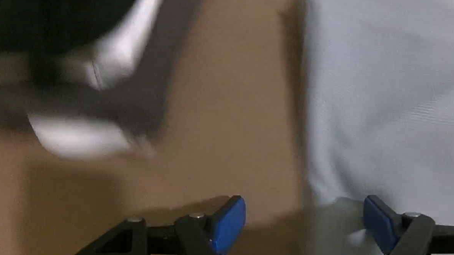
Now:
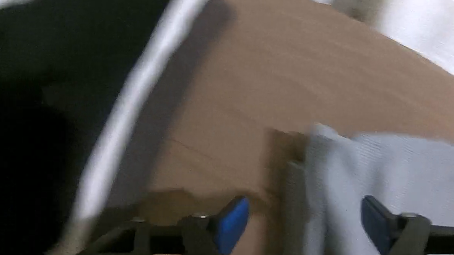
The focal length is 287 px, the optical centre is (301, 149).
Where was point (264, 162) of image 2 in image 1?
[277, 11]
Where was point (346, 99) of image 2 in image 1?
out of view
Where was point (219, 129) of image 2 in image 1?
[236, 0]
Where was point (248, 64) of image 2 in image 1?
out of view
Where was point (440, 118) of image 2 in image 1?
out of view
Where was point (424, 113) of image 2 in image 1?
out of view
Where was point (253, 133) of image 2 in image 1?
out of view
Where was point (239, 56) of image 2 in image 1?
out of view
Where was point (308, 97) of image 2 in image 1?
out of view
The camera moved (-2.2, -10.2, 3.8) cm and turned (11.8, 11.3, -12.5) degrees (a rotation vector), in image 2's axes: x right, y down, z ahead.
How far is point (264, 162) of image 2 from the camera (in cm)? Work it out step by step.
Match in image 1: (277, 11)
Lens distortion: too large to triangulate
Depth ≈ 24.3 cm
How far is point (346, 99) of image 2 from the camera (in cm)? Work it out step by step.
Match in image 1: out of view, so can't triangulate
Depth ≈ 34.8 cm
